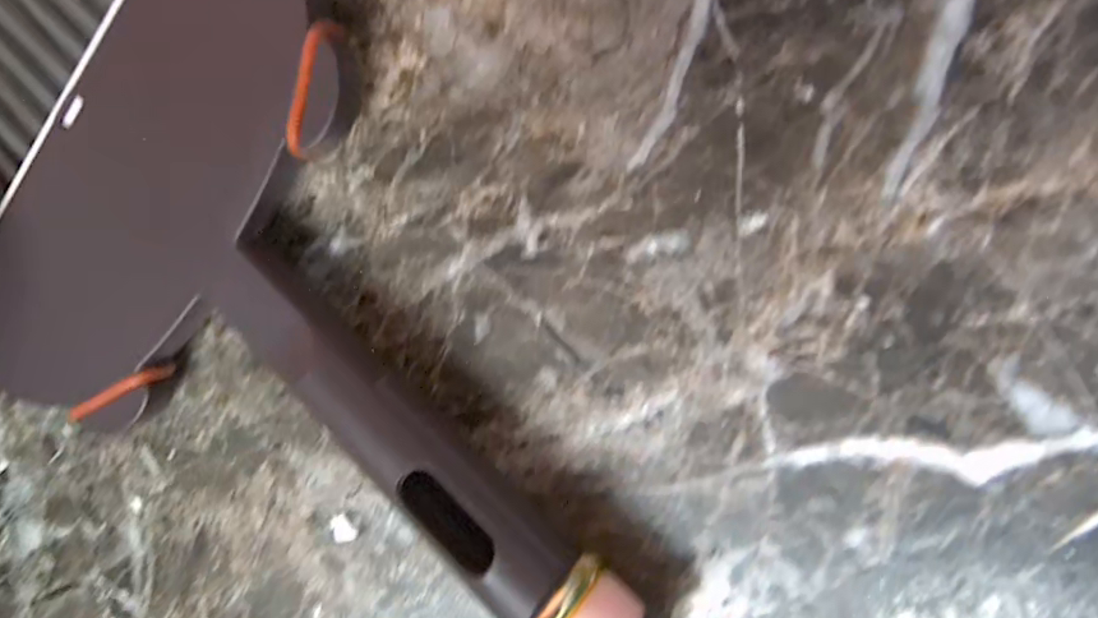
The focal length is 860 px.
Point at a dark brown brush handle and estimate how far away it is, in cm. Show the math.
Position in the image: (507, 552)
Opposite edges: (226, 268), (549, 598)
Size in pixels = √((549 − 226)² + (598 − 268)²) = 462 px
Real size ≈ 11.0 cm
Depth = focal length × real size ÷ size in pixels = 860 × 11.0 ÷ 462 = 20.5 cm
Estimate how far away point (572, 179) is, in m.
0.21
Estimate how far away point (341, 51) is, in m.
0.21
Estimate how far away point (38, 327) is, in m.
0.25
